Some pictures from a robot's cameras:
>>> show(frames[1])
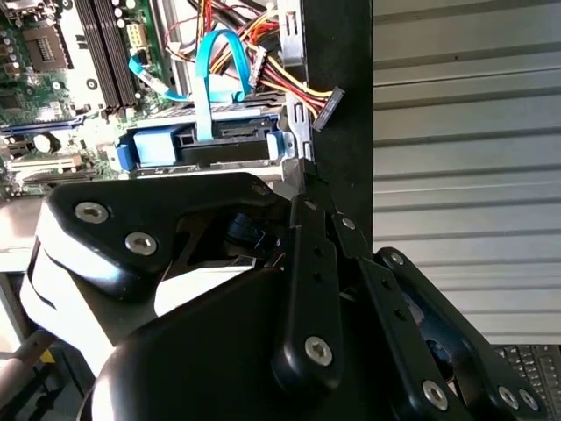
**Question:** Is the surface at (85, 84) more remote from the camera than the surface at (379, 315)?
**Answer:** Yes

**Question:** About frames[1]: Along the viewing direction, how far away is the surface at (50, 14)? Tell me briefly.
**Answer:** 33.0 centimetres from the camera.

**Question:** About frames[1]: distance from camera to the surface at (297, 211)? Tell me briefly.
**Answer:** Somewhere near 11.7 centimetres.

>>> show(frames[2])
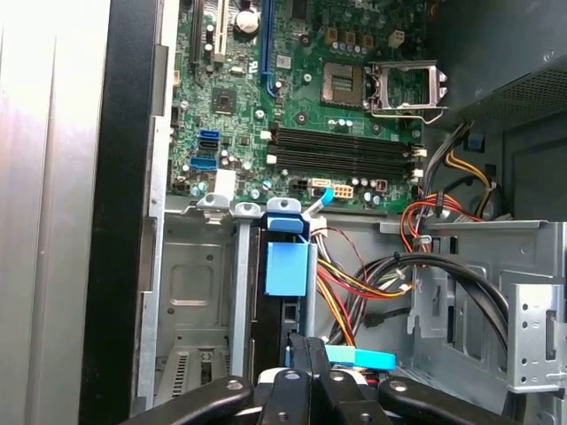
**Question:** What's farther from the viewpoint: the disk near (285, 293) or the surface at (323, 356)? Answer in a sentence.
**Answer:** The farther one is the disk near (285, 293).

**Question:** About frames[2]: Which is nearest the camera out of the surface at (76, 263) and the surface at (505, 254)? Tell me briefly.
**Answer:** The surface at (505, 254), by the look of it.

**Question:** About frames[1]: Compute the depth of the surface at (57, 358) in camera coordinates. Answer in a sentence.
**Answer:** That's 169.6 centimetres.

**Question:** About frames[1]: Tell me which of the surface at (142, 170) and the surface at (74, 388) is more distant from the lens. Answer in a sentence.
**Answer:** The surface at (74, 388), it's more distant.

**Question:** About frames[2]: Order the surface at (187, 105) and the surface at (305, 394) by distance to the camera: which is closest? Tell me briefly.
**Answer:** The surface at (305, 394), by the look of it.

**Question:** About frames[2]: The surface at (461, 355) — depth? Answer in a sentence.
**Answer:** It's roughly 27.9 centimetres from the lens.

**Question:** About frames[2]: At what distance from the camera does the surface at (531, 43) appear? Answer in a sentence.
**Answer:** I'd estimate 24.2 centimetres.

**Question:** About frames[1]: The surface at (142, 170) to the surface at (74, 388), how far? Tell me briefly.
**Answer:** Straight line: 204.5 centimetres.

